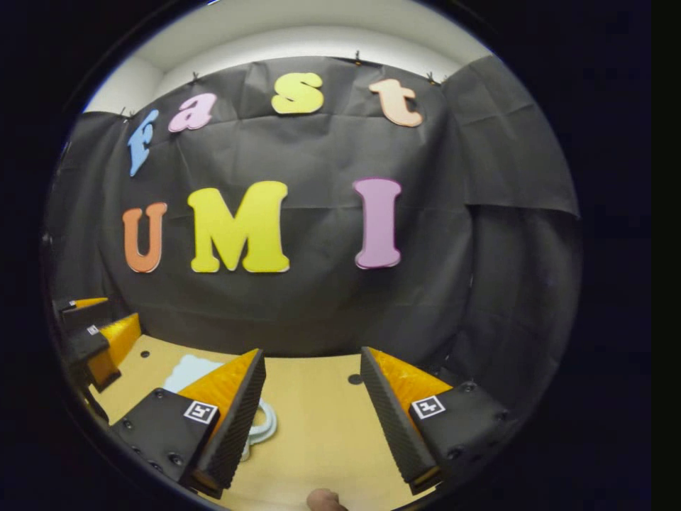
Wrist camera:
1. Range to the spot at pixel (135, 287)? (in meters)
Approximately 0.686 meters.
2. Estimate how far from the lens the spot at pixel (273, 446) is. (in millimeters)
I'd say 350 millimeters.
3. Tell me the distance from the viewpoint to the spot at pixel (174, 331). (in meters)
0.713 meters or so.
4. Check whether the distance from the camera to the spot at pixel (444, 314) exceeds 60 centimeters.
yep
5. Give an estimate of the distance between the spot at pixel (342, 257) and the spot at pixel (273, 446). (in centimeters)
Straight line: 64.6 centimeters.
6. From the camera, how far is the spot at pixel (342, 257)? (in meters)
Looks like 0.730 meters.
